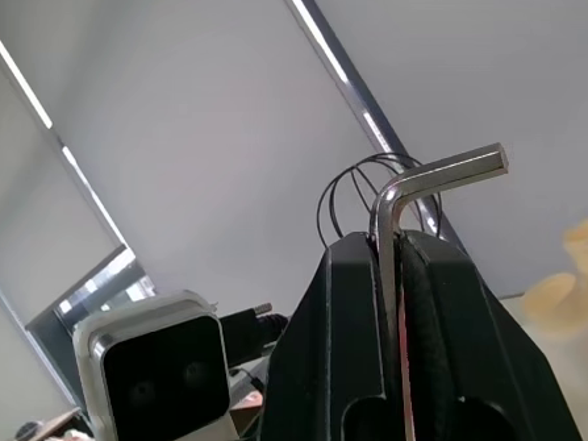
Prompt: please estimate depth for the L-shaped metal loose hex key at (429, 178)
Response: 8.7 centimeters

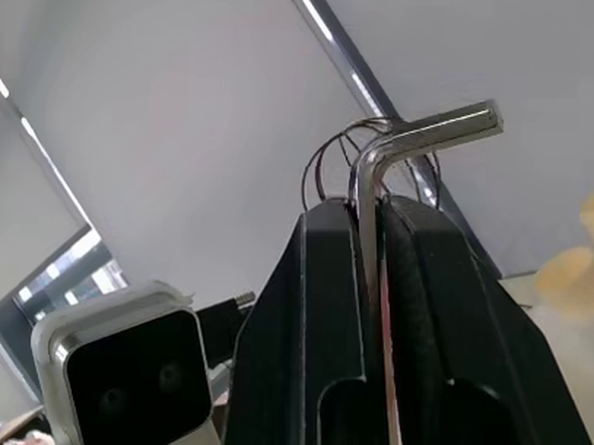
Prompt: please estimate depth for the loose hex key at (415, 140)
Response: 8.8 centimeters

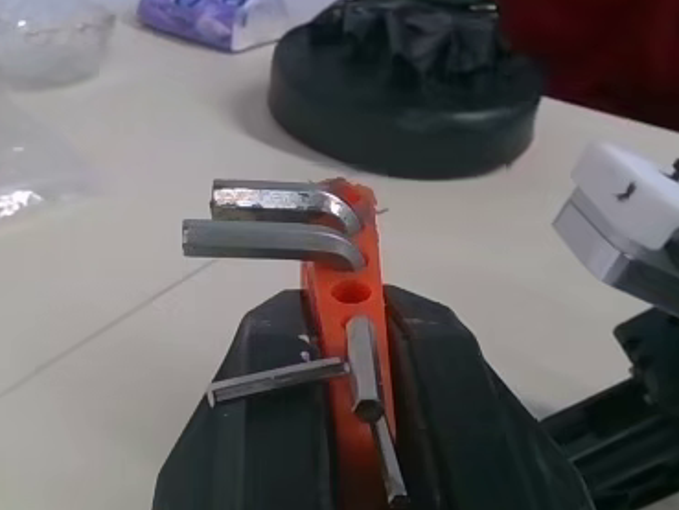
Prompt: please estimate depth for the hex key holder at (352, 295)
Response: 8.2 centimeters

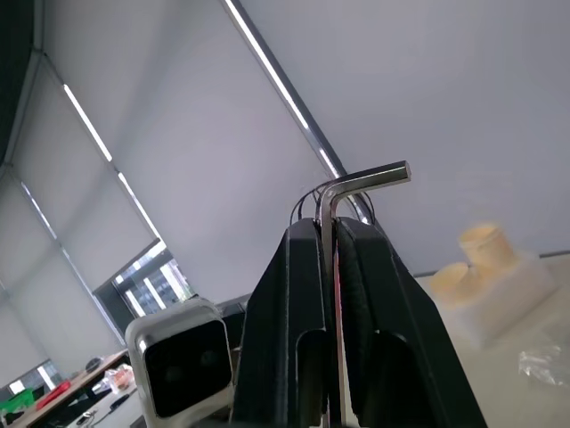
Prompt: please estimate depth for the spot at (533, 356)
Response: 36.7 centimeters

